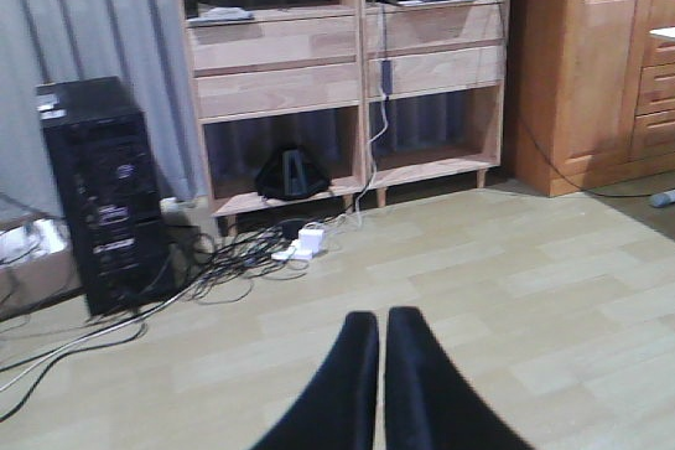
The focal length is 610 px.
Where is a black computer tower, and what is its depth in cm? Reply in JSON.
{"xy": [92, 119], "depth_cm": 160.1}
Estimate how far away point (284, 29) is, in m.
2.008
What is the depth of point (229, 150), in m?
2.416
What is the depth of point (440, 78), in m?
2.263
